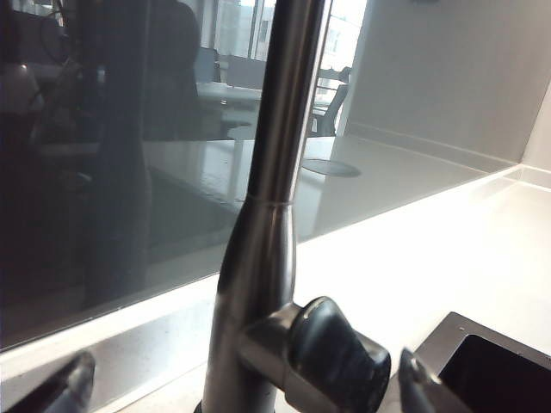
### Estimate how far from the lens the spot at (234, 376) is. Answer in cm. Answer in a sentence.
The depth of the spot at (234, 376) is 20.2 cm.

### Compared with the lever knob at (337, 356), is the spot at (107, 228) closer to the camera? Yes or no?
No.

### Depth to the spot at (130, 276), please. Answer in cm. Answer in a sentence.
In camera coordinates, the spot at (130, 276) has a depth of 23.7 cm.

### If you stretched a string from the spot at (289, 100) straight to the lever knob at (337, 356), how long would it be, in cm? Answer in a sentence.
The spot at (289, 100) and the lever knob at (337, 356) are 10.5 cm apart.

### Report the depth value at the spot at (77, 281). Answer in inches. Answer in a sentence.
The z-distance from the camera to the spot at (77, 281) is 8.4 in.

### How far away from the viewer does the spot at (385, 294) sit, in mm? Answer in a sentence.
From where the picture was taken, the spot at (385, 294) is about 421 mm away.

